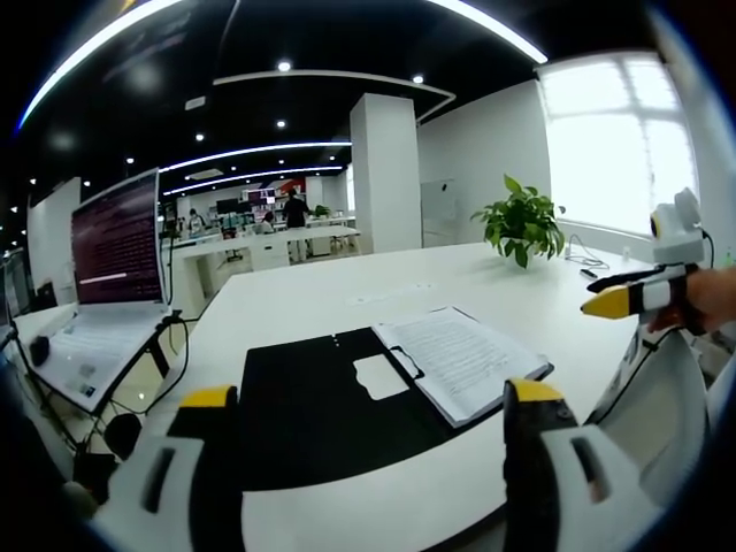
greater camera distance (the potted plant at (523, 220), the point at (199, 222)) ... the point at (199, 222)
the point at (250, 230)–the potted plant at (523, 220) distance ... 3.39 metres
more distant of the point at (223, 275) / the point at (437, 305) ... the point at (223, 275)
